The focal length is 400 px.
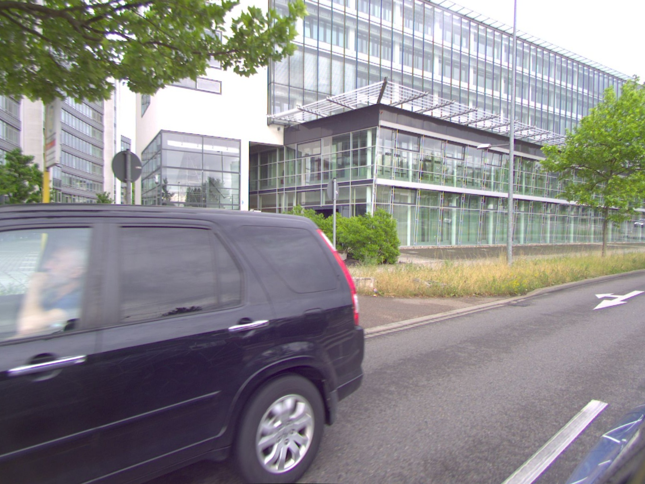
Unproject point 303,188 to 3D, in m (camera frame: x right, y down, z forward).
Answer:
(-1.45, -3.85, 29.87)

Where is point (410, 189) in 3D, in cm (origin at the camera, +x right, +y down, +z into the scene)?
(616, -356, 2875)

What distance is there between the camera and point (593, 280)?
15.3 meters

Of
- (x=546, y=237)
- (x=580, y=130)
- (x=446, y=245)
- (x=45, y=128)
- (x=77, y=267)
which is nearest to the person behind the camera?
(x=77, y=267)

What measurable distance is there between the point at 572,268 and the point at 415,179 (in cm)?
1435

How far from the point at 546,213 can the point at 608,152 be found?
20068mm

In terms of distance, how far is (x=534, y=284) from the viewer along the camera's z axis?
40.7ft

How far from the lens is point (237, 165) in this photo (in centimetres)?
3007

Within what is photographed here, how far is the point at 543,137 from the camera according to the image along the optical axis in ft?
122

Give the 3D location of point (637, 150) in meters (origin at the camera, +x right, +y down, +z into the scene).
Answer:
(15.11, -4.25, 20.37)

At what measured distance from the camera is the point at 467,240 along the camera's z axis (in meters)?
33.7

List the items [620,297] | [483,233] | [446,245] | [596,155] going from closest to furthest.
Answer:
[620,297] → [596,155] → [446,245] → [483,233]

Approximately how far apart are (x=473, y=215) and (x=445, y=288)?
84.5ft

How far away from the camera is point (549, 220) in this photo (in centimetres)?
4169

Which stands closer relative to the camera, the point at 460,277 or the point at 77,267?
the point at 77,267

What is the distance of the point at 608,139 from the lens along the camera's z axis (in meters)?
21.2

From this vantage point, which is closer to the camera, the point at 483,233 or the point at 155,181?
the point at 155,181

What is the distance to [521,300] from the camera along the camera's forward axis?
34.6 feet

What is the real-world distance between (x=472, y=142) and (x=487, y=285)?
2231 cm

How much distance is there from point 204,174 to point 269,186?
7834 millimetres

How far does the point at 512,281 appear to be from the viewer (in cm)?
1170

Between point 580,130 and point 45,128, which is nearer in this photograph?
point 45,128

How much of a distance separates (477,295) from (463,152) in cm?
2323
